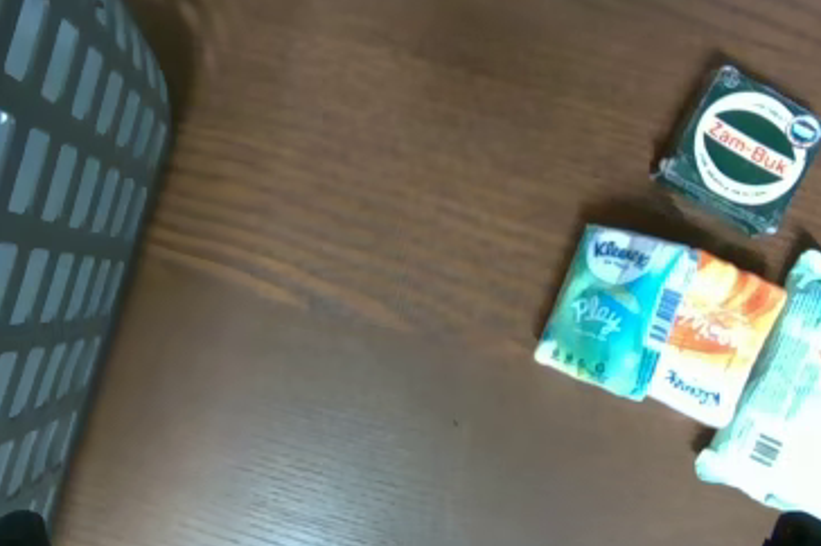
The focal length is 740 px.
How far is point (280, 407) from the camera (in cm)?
38.1
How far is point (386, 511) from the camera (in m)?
0.378
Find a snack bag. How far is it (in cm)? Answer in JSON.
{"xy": [792, 452], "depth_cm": 34.8}
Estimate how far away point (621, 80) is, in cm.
38.5
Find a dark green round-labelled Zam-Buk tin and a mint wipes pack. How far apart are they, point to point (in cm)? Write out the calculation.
Dark green round-labelled Zam-Buk tin: pixel (752, 136), depth ~ 36.0 cm
Mint wipes pack: pixel (628, 276), depth ~ 34.2 cm
Offset across the image ~ 9.7 cm
Depth offset = 36.0 - 34.2 = 1.8 cm
Distance = sqrt(offset across the image**2 + depth offset**2) = sqrt(9.7**2 + 1.8**2) = 9.9 cm
